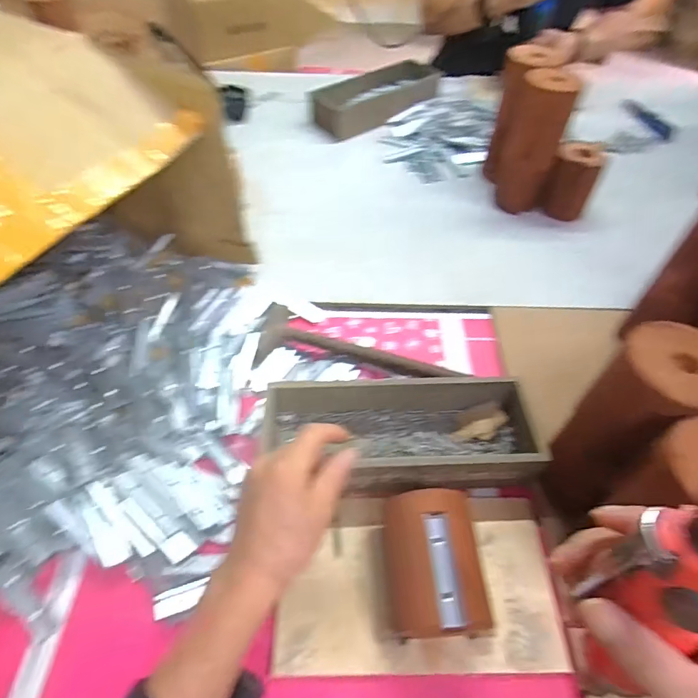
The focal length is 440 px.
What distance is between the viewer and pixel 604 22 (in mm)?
1025

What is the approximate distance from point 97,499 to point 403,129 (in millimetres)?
840

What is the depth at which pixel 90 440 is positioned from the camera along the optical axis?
18.36 inches

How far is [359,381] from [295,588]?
243 millimetres

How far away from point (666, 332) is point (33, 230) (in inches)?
19.45

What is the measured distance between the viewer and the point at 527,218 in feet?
2.456

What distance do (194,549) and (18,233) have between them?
304 mm

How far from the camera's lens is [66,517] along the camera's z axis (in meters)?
0.405

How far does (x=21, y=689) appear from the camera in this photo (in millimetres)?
355

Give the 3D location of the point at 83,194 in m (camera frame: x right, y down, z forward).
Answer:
(-0.228, -0.132, 0.377)

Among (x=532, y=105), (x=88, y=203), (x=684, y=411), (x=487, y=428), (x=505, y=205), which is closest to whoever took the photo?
(x=684, y=411)

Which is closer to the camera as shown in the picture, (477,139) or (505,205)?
(505,205)

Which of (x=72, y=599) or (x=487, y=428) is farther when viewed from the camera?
(x=487, y=428)

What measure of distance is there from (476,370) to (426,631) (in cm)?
32.5

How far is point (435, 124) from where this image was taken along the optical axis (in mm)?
902

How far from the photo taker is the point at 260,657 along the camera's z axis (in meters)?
0.369

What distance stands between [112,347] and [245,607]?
396 millimetres

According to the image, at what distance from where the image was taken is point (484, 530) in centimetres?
43.2

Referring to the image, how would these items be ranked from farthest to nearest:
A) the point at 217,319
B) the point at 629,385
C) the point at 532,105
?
the point at 532,105, the point at 217,319, the point at 629,385

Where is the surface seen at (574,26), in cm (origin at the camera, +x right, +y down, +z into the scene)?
(57.0, -81.5, 111.1)

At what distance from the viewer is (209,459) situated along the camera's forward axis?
1.535 feet

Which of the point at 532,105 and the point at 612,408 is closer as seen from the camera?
the point at 612,408

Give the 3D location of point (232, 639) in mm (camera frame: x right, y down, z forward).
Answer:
(-72, 179, 271)
